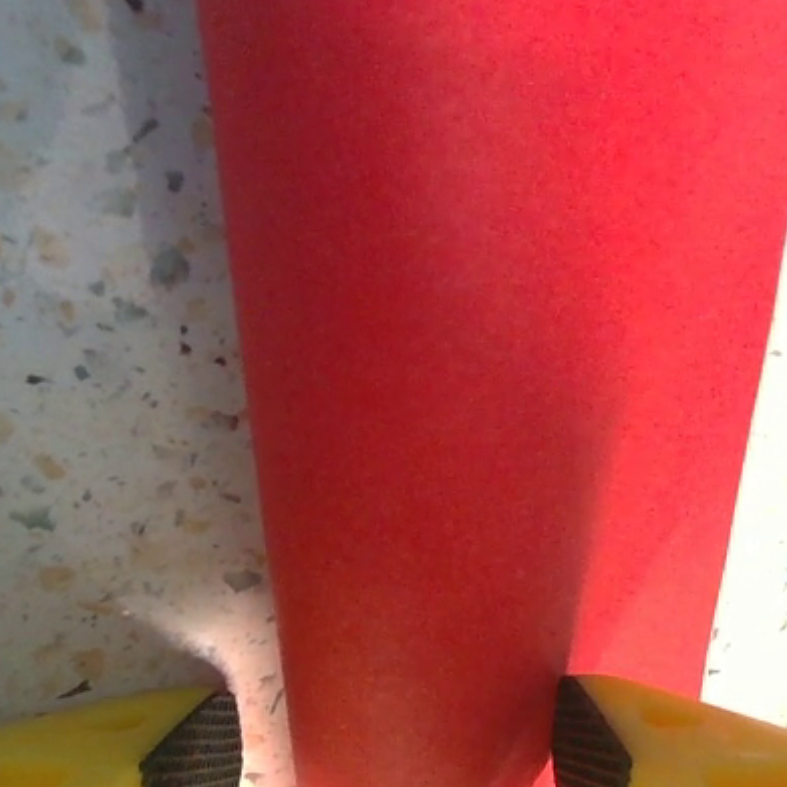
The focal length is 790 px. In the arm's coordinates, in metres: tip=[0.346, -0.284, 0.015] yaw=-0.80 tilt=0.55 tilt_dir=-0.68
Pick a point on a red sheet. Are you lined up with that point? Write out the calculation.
Red sheet: pixel (508, 160)
Spot straight below the gripper: (374, 699)
Error right in the picture ≈ 0.015 m
Error up in the picture ≈ 0.061 m
Picture right, in the arm's axes = (cos(yaw), sin(yaw)) = (cos(-0.80), sin(-0.80)) = (0.697, -0.717)
Picture up, in the arm's axes = (-sin(yaw), cos(yaw)) = (0.717, 0.697)
Move = error right × picture right + error up × picture up = 0.015 × (0.697, -0.717) + 0.061 × (0.717, 0.697) = (0.054, 0.032) m
New position = tip + move = (0.346, -0.284) + (0.054, 0.032) = (0.400, -0.252) m
Length of the move = √(0.054² + 0.032²) = 0.063 m
Lined up (within 0.02 m)? 0.063 ≥ 0.02, so no
